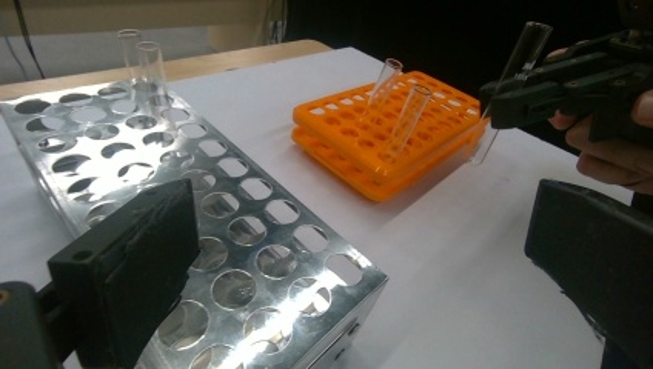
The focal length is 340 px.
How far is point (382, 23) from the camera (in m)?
1.279
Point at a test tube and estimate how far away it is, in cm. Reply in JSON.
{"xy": [421, 94], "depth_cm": 25.0}
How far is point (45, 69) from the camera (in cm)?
163.6
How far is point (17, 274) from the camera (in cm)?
20.6
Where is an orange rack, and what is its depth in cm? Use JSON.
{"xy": [336, 136], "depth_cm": 30.3}
